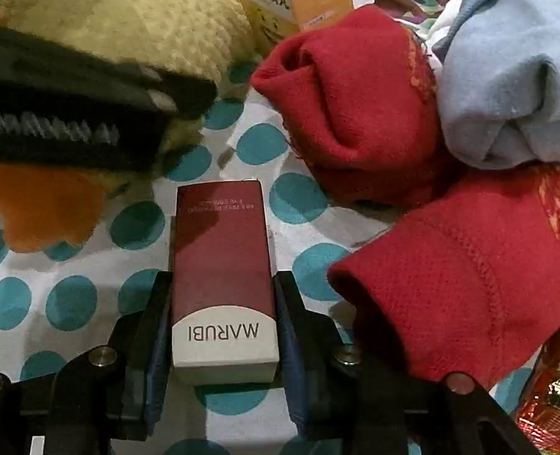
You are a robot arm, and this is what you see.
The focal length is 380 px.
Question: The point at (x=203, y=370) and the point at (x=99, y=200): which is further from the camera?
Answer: The point at (x=99, y=200)

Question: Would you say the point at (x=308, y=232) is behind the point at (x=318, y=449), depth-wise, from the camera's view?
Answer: Yep

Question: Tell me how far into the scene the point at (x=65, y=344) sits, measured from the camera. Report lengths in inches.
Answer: 4.9 inches

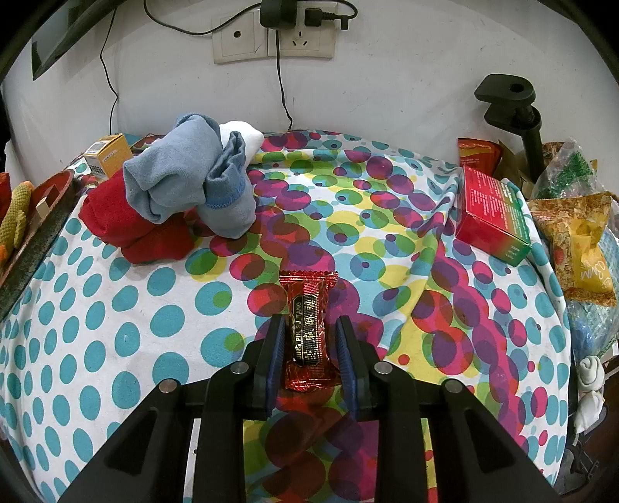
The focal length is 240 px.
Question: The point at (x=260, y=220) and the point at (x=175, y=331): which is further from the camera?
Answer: The point at (x=260, y=220)

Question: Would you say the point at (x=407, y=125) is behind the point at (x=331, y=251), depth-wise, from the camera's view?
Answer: Yep

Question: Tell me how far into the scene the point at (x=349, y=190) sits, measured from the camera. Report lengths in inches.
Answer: 8.6 inches

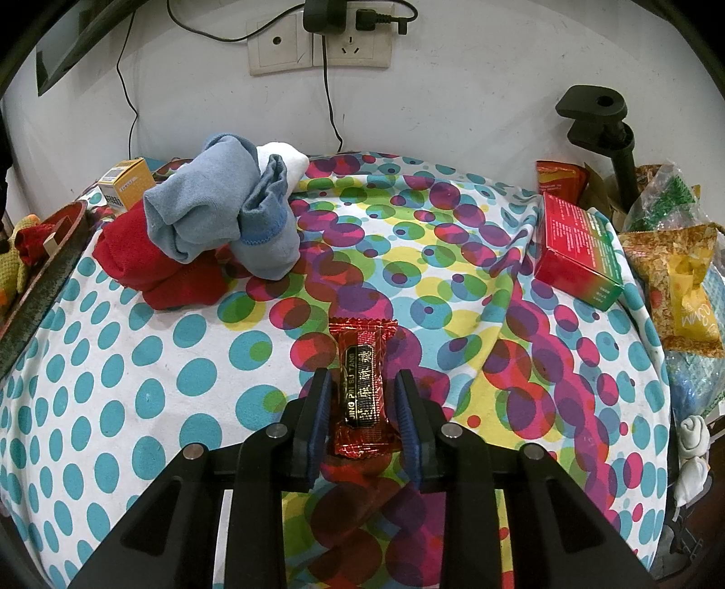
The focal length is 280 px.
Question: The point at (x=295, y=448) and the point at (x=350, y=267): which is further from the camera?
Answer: The point at (x=350, y=267)

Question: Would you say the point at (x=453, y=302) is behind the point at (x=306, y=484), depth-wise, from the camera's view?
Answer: Yep

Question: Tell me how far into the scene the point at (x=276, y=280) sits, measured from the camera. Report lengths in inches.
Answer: 6.7 inches

